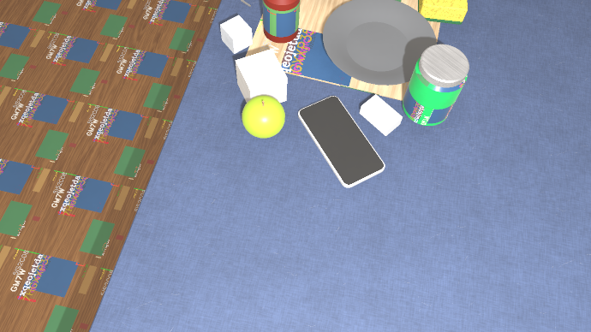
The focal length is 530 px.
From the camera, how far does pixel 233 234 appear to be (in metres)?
0.706

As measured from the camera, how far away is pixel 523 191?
2.466 ft

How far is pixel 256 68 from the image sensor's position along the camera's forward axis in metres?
0.764

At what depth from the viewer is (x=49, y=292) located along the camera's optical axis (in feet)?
5.026

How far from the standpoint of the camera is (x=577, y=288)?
0.688 meters

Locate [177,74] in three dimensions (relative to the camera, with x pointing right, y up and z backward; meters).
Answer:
(-0.423, 0.328, -1.905)

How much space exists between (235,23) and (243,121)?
18.1 cm

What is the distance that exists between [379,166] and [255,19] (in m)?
0.335

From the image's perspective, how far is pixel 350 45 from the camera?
2.811 feet

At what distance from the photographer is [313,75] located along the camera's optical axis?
0.831 m

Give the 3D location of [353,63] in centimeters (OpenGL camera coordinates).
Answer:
(9.2, 16.2, -83.6)

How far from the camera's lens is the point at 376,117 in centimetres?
77.5

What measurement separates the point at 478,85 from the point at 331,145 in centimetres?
26.9

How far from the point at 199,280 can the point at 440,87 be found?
1.329 feet

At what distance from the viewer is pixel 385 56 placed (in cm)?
84.9

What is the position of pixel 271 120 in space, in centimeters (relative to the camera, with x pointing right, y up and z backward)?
(-3.4, 6.3, -73.3)

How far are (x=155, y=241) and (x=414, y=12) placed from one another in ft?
1.803
